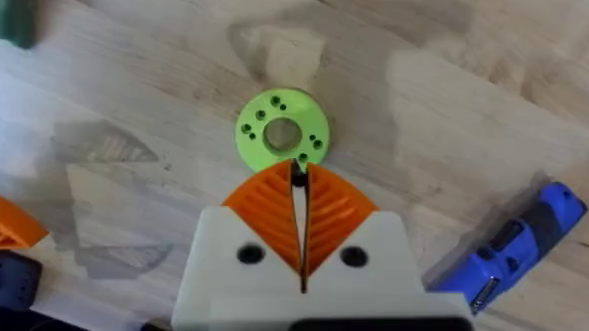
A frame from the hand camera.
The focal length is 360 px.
Operator: From this vantage point, how far off is the lime-green disc located at (282,132)? Measure in centimetres. Digits only.
Robot: 35.6
Operator: Has pixel (566,2) got more than 22 cm of space between it and the camera? (yes/no)
Robot: Yes.
Operator: What's the depth of pixel (449,286) in this frame? Measure in centimetres. Digits only.
Robot: 39.5
Operator: What's the z-distance of pixel (442,92) from the camera? Measure in centimetres. Digits only.
Robot: 34.2
Operator: In this picture, how far from the camera is pixel (319,24)? Measure in centimetres. Digits only.
Robot: 32.0
Operator: How long would a straight line from the lime-green disc located at (282,132) to pixel (449,286) be? Measure in centimetres. Digits only.
Robot: 24.5
